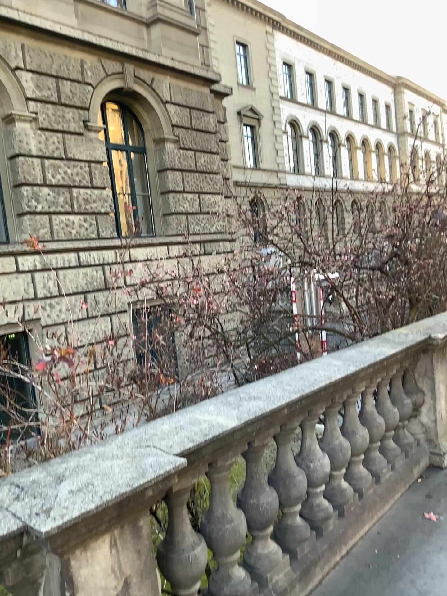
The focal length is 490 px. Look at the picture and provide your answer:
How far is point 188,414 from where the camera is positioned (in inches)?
80.2

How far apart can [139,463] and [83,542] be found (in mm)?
276

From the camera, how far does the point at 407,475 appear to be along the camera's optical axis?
357 cm

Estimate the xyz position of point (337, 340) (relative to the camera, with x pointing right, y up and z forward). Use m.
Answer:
(1.05, -0.44, 4.49)

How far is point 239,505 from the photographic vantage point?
2.23 m

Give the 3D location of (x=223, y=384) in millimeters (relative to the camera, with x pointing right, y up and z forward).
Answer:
(6, -527, 2801)

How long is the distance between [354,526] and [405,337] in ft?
4.23

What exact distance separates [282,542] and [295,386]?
2.53 feet

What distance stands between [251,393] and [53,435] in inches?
36.6

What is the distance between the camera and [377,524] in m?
3.04

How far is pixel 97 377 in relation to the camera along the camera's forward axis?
78.2 inches

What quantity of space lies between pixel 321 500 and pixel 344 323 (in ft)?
6.51

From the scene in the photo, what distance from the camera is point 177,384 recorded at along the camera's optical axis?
98.0 inches

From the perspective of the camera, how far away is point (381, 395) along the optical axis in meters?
3.34

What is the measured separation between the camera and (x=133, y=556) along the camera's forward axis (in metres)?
1.56

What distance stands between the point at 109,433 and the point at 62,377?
282mm

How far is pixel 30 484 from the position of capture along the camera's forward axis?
1451mm

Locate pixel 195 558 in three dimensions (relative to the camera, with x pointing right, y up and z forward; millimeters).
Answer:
(-104, -1036, 1910)
